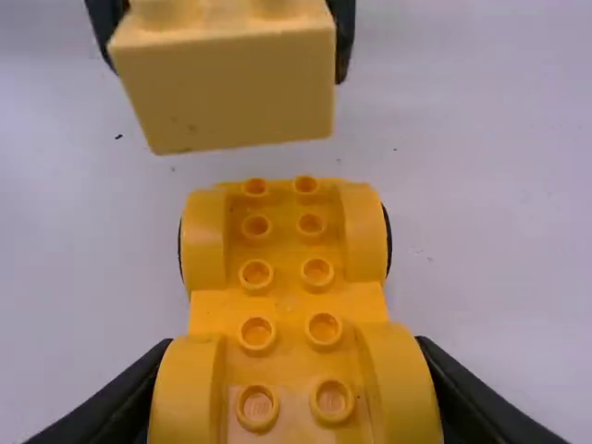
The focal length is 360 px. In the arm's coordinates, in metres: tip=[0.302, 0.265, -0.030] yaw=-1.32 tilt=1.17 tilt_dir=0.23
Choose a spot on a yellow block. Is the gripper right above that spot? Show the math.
Yellow block: at (216, 73)
Where the gripper would land: (299, 359)
Gap right in the picture ≈ -0.014 m
Gap up in the picture ≈ 0.015 m
Picture right, in the arm's axes = (cos(yaw), sin(yaw)) = (cos(-1.32), sin(-1.32)) = (0.248, -0.969)
Picture up, in the arm's axes = (-sin(yaw), cos(yaw)) = (0.969, 0.248)
Move = gap right × picture right + gap up × picture up = -0.014 × (0.248, -0.969) + 0.015 × (0.969, 0.248) = (0.011, 0.017) m
Goal = tip + move = (0.302, 0.265) + (0.011, 0.017) = (0.313, 0.282) m
Length of the move = √(0.011² + 0.017²) = 0.02025 m
Lined up (within 0.02 m)? 0.02025 ≥ 0.02, so no
